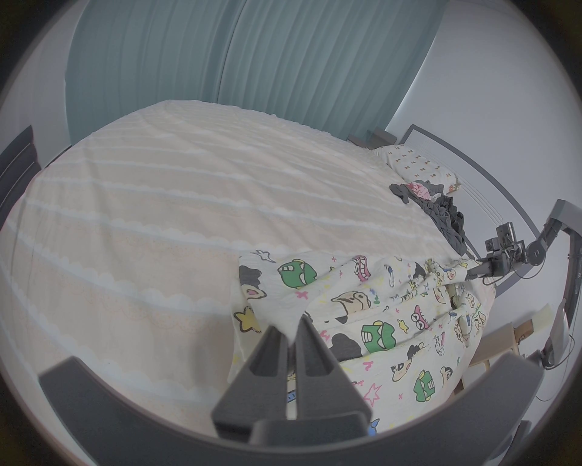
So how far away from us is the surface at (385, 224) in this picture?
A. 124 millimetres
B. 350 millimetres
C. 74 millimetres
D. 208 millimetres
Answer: B.
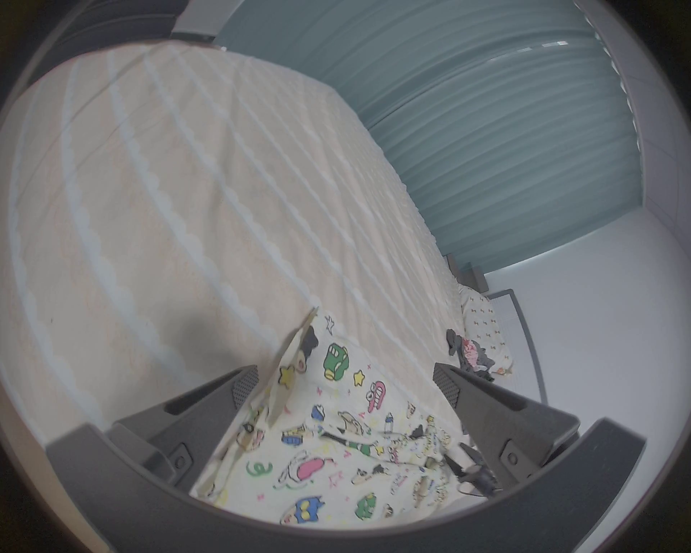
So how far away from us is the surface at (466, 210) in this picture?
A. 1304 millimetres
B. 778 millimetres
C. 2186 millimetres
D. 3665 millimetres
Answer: A.
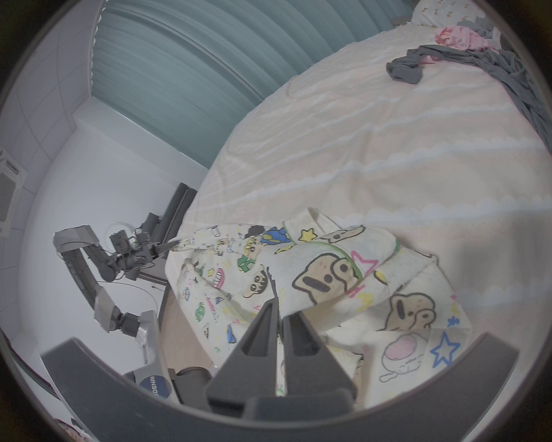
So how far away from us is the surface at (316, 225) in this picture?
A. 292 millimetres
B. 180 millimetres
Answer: B.
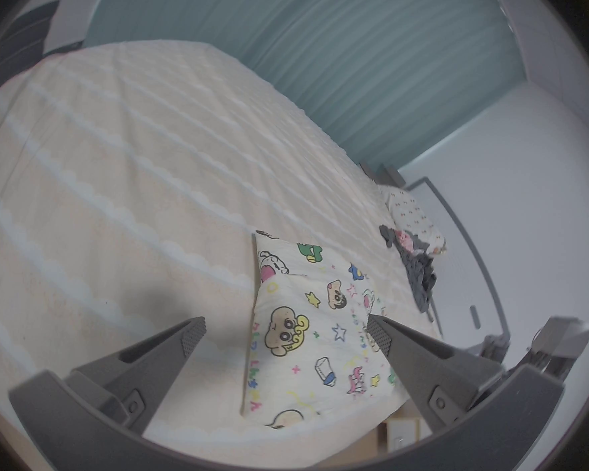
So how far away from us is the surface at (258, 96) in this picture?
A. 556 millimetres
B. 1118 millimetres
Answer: A.
